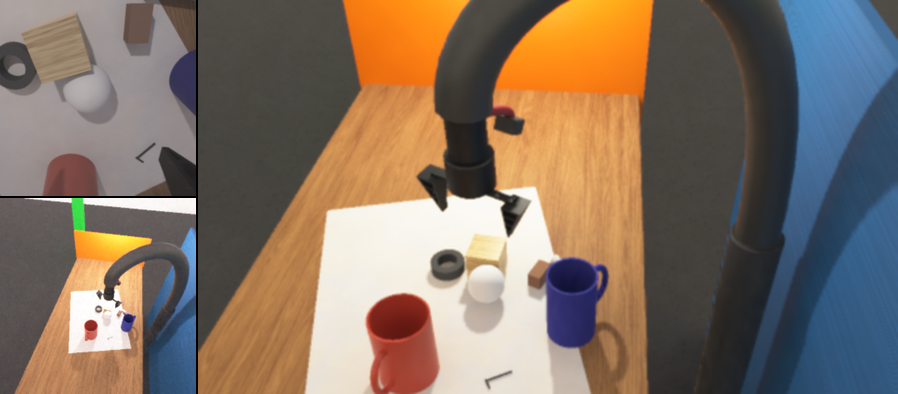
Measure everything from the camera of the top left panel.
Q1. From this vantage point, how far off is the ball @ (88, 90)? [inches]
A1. 8.1 in.

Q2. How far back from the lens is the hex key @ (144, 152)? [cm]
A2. 31.7 cm.

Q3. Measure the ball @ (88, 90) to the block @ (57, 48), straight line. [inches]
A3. 2.0 in.

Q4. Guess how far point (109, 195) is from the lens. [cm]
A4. 36.2 cm.

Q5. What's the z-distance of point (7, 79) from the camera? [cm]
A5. 22.9 cm.

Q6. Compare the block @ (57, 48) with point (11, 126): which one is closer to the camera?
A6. The block @ (57, 48).

